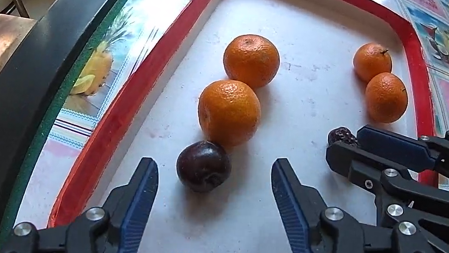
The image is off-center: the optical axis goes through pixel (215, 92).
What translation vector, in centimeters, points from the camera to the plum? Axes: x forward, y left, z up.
(11.9, 0.5, -3.3)
